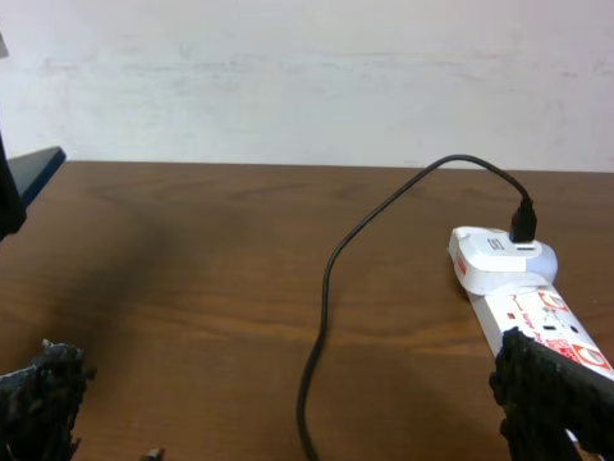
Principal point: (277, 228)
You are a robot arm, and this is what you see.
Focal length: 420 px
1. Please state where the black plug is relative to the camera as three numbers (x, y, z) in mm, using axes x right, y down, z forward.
(195, -7, 325)
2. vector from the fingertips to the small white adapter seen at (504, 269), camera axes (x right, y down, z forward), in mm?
(174, -4, 222)
